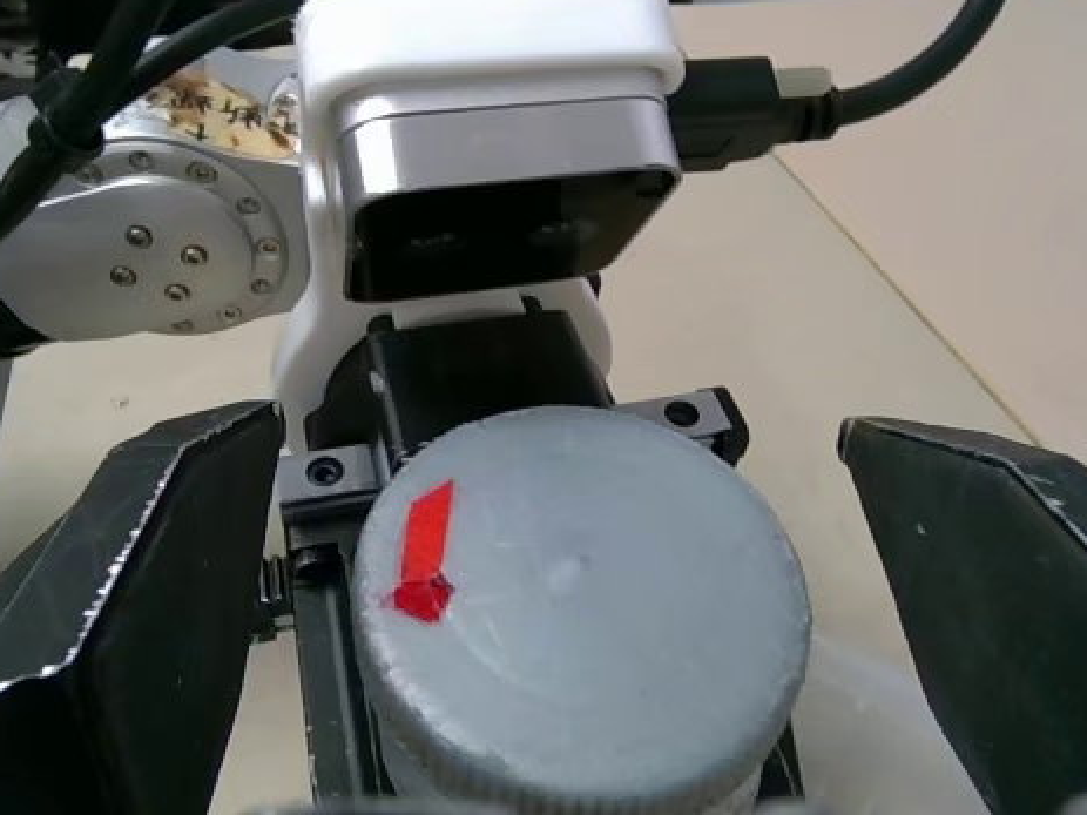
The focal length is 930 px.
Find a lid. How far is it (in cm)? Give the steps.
Location: (576, 590)
Edges: (358, 550), (796, 699)
Size in the image = sqrt((796 - 358)^2 + (699 - 550)^2) = 463 px
Physical size: about 4.6 cm
Depth = focal length * physical size / size in the image = 930 * 4.6 / 463 = 9.2 cm
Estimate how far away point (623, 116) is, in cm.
10.7
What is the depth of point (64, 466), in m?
0.339
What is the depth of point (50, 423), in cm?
35.2
